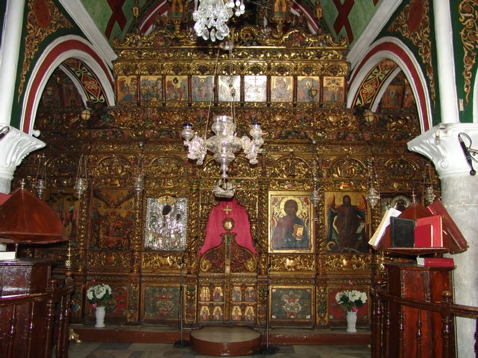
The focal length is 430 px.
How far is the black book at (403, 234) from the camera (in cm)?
473.8
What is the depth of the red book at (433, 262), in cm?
446.9
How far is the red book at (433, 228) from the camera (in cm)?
450.4
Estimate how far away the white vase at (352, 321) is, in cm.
768.0
